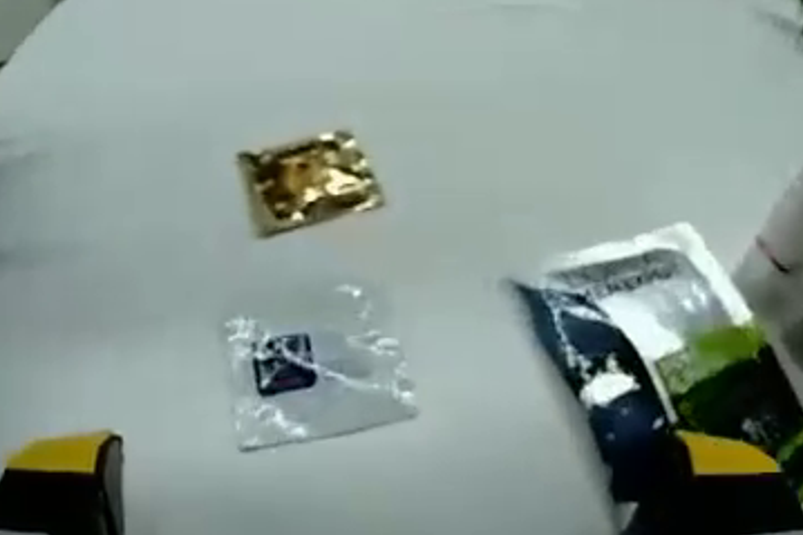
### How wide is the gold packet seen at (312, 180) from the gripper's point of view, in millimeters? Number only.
64

